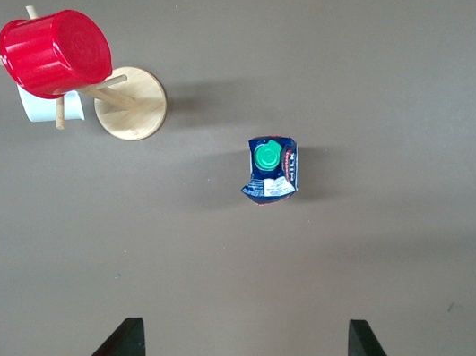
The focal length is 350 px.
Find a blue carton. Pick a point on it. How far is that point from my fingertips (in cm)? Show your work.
Where the fingertips would meet: at (246, 340), depth ≈ 16.4 cm
Blue carton: at (272, 183), depth ≈ 42.0 cm
Forward = object depth − fingertip depth = 42.0 − 16.4 = 25.6 cm
Right of the fingertips ≈ 1.5 cm
Down from the fingertips ≈ -9.3 cm
Distance = √(forward² + right² + down²) = √(25.6² + 1.5² + (-9.3)²) = 27.3 cm
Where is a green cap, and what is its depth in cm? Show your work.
Location: (268, 152)
Edge pixels: (268, 141), (268, 170)
Apparent size = 170 − 141 = 29 px
Real size ≈ 3.6 cm
Distance from the camera = focal length × real size / apparent size = 350 × 3.6 / 29 = 43.4 cm
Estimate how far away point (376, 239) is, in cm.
62.7
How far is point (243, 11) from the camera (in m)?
0.58
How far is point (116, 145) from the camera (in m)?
0.62
